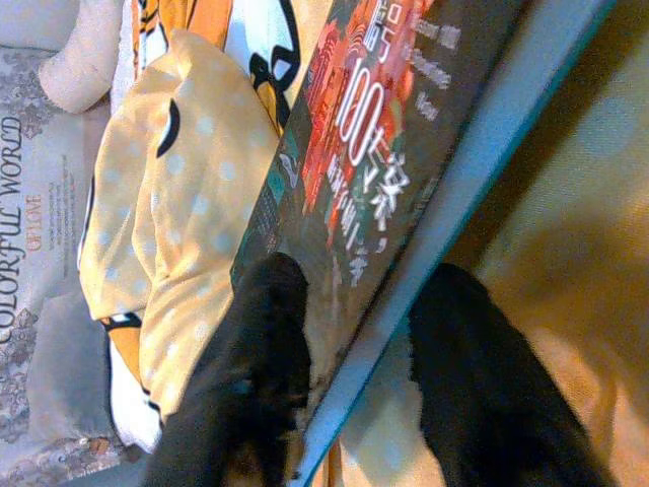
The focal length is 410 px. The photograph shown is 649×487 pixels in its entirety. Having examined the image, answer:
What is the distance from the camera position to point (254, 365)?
0.213 feet

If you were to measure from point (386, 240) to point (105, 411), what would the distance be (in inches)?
48.92

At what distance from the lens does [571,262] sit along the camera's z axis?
93 millimetres

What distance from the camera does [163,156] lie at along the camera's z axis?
0.723ft

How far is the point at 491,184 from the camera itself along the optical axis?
6.9 cm

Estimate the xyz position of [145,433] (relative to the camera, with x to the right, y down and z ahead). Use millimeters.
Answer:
(-299, 322, 678)

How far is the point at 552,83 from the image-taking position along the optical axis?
2.44 inches

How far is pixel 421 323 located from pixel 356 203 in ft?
0.11

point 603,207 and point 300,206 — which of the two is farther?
point 300,206

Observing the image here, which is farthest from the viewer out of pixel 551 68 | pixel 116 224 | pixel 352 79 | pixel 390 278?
pixel 116 224

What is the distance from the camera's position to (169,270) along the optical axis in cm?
22.7

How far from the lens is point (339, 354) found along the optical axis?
0.320 ft

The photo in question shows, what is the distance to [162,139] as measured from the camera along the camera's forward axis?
0.22m

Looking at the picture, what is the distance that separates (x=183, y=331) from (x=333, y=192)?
15.0 cm

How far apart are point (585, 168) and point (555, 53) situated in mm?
40

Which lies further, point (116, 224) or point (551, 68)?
point (116, 224)

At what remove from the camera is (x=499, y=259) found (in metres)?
0.11

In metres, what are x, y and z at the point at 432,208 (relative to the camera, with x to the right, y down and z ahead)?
(0.019, -0.006, 0.074)

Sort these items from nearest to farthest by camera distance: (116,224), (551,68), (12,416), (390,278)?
(551,68), (390,278), (116,224), (12,416)

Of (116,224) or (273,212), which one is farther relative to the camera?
(116,224)

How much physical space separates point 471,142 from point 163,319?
214mm

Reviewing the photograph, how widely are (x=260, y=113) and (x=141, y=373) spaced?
17.5 centimetres

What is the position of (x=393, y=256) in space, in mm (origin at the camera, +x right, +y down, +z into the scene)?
(13, 3, 79)
